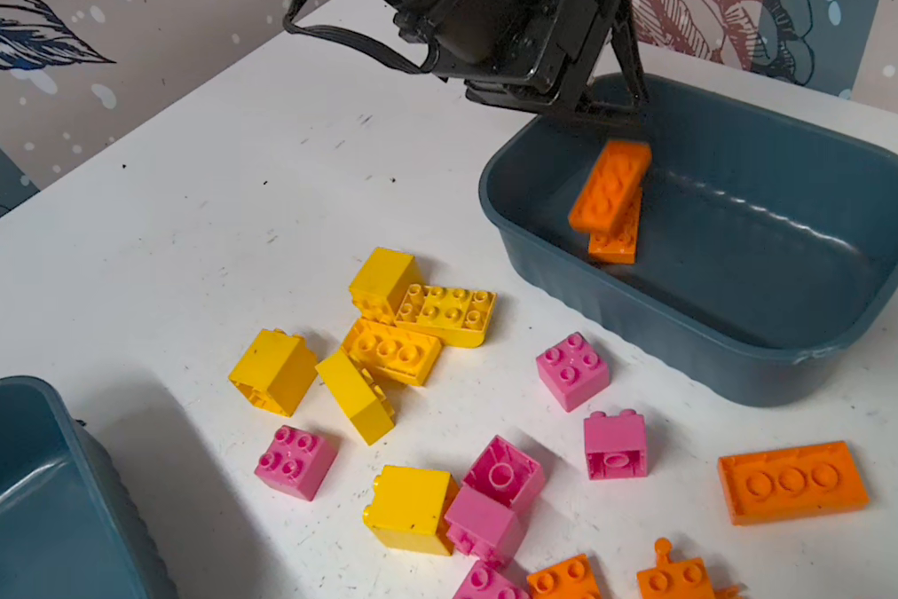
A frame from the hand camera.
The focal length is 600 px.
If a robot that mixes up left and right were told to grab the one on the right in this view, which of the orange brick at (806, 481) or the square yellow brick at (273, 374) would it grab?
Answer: The square yellow brick.
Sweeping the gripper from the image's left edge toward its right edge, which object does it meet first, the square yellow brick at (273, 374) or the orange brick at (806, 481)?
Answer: The square yellow brick.
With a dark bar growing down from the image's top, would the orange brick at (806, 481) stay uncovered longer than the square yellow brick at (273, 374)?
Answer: Yes.
